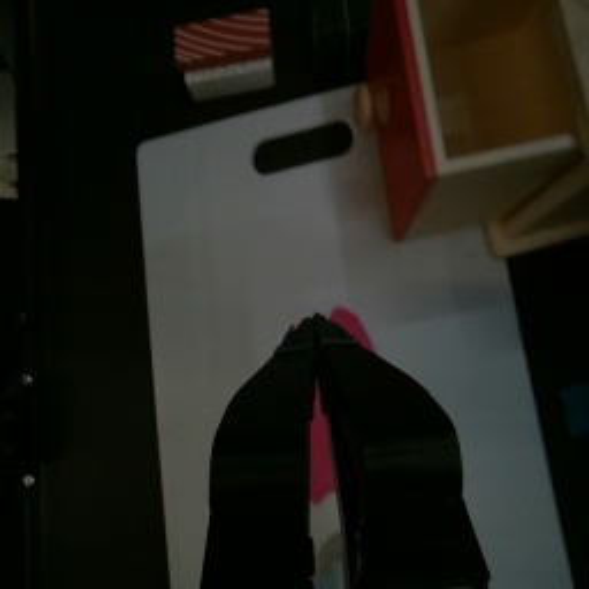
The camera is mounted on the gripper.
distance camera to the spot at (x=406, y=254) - 11.1 inches
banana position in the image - banana not visible
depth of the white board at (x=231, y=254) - 11.5 inches
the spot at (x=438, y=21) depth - 10.6 inches
